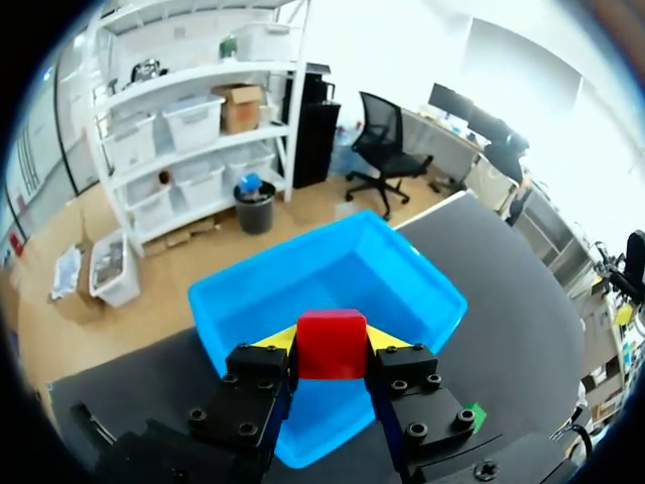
> How far are point <261, 170> and the red cube near <331, 344> from each other? Roughly is fine. Tell me briefly.
130cm
> How far are point <266, 365> and the blue plastic box near <403, 273> from each other? Roughly is fine. Tell me briefly.
21cm
> How far are point <364, 99> and point <458, 299> from each other? Roughly is fine. Tell me briefly.
147cm
> How far are point <256, 408> and point <213, 240> from each other? Roughly is fine. Tell me briefly.
132cm
> Which of the red cube near <331, 344> and the blue plastic box near <403, 273> is at the front, depth-wise? Answer in a sentence.
I'd say the red cube.
> I'm trying to tell which is farther from the camera, point <295, 290> or point <458, 299>. Answer in a sentence.
Point <295, 290> is further.
